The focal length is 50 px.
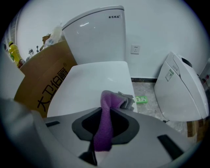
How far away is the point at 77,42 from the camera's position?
212 mm

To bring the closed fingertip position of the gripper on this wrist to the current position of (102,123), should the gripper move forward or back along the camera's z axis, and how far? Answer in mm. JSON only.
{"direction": "back", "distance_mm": 22}

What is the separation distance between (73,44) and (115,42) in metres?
0.25

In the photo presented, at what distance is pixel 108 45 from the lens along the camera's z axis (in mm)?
219

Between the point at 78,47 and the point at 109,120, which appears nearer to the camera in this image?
the point at 109,120

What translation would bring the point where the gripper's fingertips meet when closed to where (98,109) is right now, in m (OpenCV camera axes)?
(-0.009, -0.001, -0.013)

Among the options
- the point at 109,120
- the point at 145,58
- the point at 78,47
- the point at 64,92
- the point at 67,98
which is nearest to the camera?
the point at 109,120

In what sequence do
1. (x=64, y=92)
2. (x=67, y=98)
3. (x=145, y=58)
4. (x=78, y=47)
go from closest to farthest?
(x=67, y=98) < (x=64, y=92) < (x=78, y=47) < (x=145, y=58)

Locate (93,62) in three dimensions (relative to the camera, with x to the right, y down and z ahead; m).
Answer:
(-0.079, -0.142, 0.307)

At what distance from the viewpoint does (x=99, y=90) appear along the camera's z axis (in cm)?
16.9

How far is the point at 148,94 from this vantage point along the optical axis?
20.36 inches

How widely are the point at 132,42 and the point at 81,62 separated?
1.468 feet

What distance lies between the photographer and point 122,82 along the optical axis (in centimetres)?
16.9

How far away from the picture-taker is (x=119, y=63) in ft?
0.75

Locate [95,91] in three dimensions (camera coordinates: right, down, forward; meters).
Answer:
(-0.038, 0.028, 0.171)

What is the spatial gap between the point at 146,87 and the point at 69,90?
2.727 feet

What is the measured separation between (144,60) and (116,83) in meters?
0.50

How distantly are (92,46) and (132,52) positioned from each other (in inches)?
14.62

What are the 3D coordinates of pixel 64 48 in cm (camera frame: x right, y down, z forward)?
(-34.2, -29.6, 29.0)

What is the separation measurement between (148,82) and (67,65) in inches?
40.29

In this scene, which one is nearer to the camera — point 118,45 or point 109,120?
point 109,120

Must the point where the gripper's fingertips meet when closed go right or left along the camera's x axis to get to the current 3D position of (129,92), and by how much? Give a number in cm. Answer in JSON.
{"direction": "right", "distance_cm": 8.1}

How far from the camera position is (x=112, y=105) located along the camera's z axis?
10.8 centimetres

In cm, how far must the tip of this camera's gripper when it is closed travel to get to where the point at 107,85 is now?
8.3

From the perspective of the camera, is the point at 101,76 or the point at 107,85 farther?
the point at 101,76

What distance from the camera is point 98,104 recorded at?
14.4cm

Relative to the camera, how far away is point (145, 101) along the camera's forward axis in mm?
440
